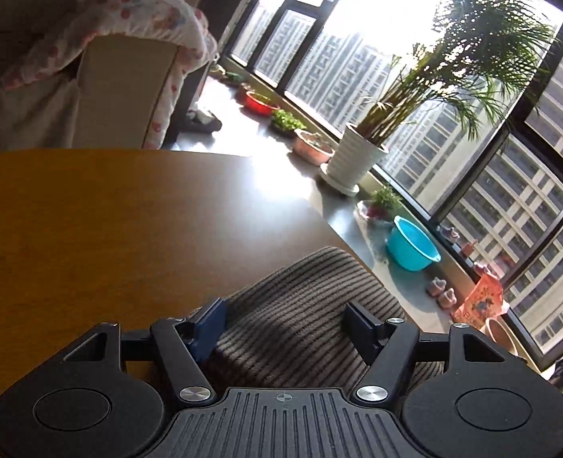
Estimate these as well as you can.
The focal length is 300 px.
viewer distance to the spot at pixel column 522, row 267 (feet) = 4.9
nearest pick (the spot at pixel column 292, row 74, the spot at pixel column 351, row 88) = spot at pixel column 351, row 88
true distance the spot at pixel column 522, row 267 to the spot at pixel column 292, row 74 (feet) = 8.8
